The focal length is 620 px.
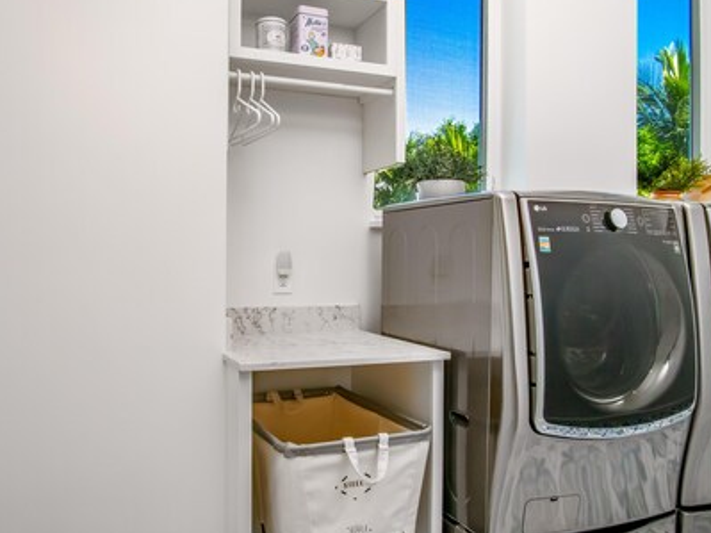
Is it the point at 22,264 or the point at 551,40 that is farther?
the point at 551,40

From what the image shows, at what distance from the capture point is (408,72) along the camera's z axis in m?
2.54

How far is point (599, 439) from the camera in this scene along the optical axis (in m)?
1.69

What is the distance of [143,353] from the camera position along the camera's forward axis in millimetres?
1568

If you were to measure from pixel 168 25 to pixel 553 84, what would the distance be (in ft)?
5.35

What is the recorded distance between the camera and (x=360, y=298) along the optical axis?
7.56ft

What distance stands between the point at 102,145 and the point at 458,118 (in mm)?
1562

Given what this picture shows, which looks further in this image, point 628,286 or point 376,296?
point 376,296

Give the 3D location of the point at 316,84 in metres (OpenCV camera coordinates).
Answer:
(-0.12, -0.56, 1.91)

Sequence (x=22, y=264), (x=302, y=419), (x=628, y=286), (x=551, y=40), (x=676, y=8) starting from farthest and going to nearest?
(x=676, y=8)
(x=551, y=40)
(x=302, y=419)
(x=628, y=286)
(x=22, y=264)

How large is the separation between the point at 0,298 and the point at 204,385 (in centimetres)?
55

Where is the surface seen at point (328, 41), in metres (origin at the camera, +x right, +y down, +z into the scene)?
(-0.09, -0.75, 2.06)

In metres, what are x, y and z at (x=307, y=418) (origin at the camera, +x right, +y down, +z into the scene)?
(-0.17, 0.52, 2.13)

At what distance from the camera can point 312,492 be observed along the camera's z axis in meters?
1.54

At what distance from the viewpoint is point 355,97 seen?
2.24 meters

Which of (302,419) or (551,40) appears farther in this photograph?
(551,40)

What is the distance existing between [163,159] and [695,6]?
2.87 metres

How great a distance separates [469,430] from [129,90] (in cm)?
128

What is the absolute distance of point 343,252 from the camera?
2.27 metres

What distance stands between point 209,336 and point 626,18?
2256 millimetres

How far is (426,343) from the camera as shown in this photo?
1930mm

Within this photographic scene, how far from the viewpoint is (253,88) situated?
1837 millimetres

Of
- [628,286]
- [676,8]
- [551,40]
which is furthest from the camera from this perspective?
[676,8]
